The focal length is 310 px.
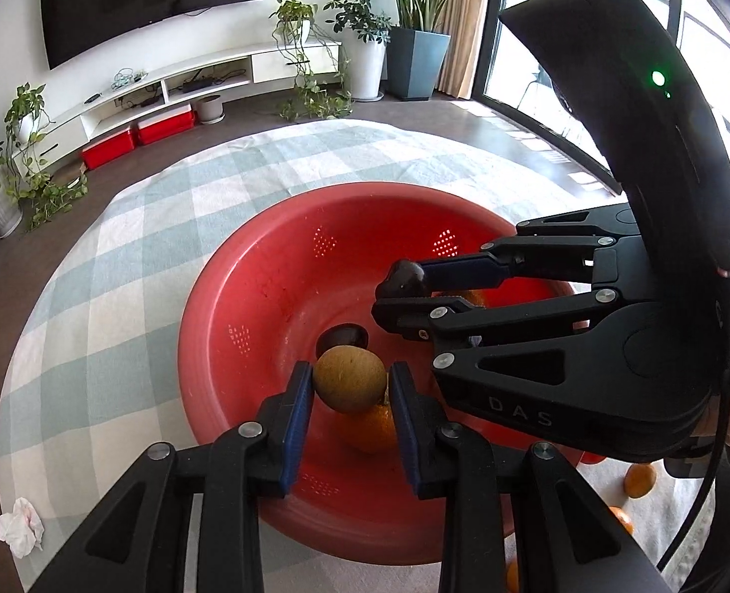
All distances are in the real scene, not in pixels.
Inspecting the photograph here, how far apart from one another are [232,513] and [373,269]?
171mm

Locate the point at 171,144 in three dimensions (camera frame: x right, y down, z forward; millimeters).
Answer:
(-1061, -842, 1307)

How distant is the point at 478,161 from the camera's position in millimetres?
344

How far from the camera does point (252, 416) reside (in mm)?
118

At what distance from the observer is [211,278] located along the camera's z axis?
13.1 centimetres

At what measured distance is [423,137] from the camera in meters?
0.372

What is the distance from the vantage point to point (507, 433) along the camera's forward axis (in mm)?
127

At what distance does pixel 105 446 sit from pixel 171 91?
1.954 m

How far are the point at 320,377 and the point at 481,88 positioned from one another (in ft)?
9.156

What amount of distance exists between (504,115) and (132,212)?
2.567 meters

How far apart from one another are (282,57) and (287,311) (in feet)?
5.727

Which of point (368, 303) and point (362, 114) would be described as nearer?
point (368, 303)

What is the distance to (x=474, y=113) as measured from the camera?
1.864m

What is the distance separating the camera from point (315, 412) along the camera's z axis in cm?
14.8

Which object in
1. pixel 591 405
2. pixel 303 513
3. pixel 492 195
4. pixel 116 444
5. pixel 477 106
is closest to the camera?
pixel 591 405

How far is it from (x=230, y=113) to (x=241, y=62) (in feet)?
1.139

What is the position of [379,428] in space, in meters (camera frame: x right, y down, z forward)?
(0.007, 0.056, 0.124)

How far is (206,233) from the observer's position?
23.0 cm

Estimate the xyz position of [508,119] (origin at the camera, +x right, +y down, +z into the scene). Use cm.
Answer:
(112.0, -134.7, 190.4)

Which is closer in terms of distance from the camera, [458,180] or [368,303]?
[368,303]

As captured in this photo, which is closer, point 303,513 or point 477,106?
point 303,513

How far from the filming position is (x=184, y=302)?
0.607ft

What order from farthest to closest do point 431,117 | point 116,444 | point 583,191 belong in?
point 431,117, point 583,191, point 116,444
